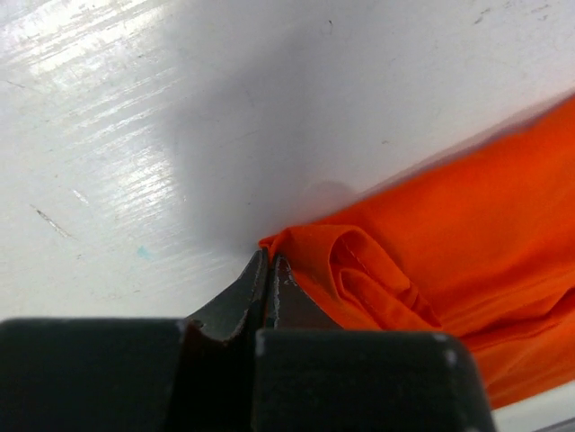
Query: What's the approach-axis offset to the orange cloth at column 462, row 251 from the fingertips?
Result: About 1.0 cm.
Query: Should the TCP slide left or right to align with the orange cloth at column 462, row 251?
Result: Pretty sure it's right.
